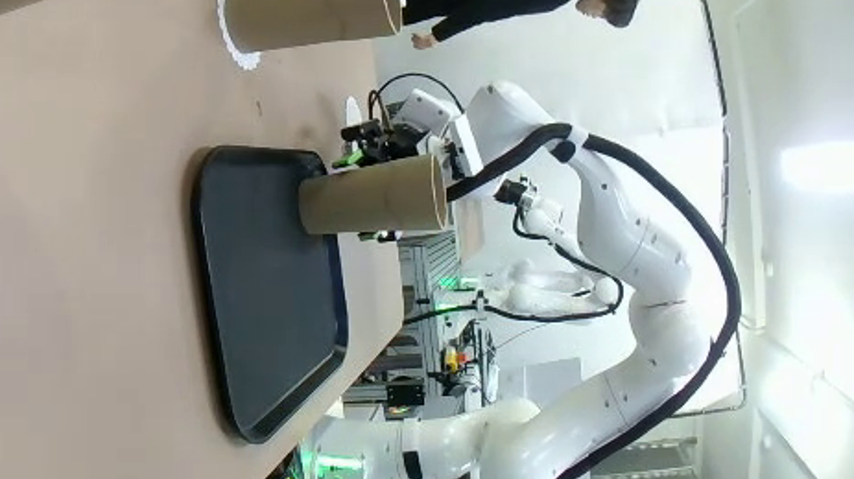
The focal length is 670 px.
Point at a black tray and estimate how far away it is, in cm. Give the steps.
Position in the image: (272, 277)
Edge pixels: (253, 148), (292, 413)
Size in the image = sqrt((292 - 253)**2 + (413 - 148)**2) = 268 px
Physical size ~ 26.0 cm
Distance from the camera = focal length * physical size / size in the image = 670 * 26.0 / 268 = 65.0 cm
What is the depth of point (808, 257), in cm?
280.4
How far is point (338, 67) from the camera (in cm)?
93.9
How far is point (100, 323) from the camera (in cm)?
39.8
